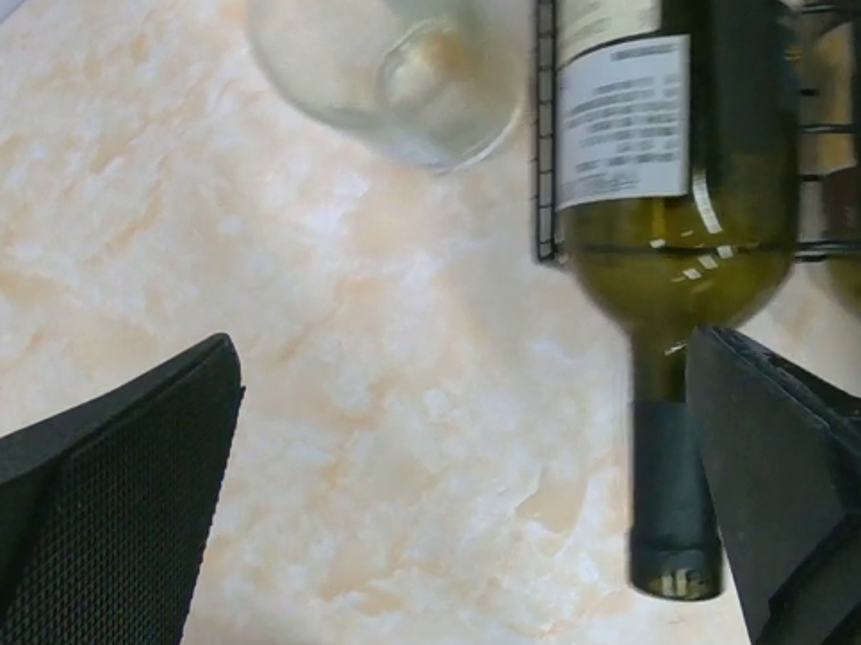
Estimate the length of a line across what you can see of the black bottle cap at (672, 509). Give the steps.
True size ≈ 5.8 cm
Endpoints: (668, 402), (676, 599)
Size in pixels = √((676 - 668)² + (599 - 402)²) = 197 px
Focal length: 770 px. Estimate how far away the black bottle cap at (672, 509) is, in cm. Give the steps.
Depth = focal length × true size / size in pixels = 770 × 5.8 / 197 = 22.7 cm
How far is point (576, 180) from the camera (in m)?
0.232
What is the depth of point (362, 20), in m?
0.269
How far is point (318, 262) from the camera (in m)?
0.443
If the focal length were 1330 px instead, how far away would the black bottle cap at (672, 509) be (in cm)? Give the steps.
Depth = focal length × true size / size in pixels = 1330 × 5.8 / 197 = 39.2 cm
